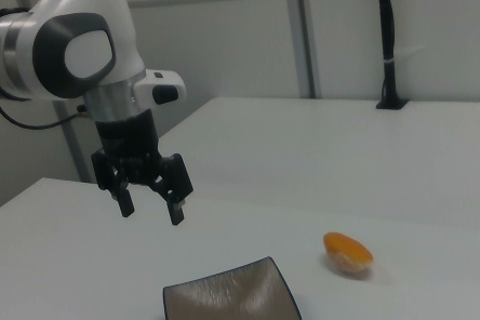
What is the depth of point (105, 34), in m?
0.746
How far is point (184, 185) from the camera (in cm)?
89.4
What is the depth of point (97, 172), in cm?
93.8
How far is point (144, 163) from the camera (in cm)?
88.2
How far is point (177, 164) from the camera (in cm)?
87.3
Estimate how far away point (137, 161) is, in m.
0.886
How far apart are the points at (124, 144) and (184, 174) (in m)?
0.089
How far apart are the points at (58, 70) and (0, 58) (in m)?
0.071
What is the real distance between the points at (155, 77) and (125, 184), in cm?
18.1
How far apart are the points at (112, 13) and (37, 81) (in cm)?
13.0
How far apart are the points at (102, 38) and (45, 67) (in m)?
0.078
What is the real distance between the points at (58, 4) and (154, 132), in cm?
20.6
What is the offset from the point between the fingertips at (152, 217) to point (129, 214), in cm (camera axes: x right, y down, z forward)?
-3.8, -0.5, 1.9
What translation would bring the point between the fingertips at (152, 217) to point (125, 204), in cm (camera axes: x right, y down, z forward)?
-4.1, -1.9, 1.0
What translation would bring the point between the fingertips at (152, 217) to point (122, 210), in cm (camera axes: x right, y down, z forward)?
-4.5, -1.1, 0.7
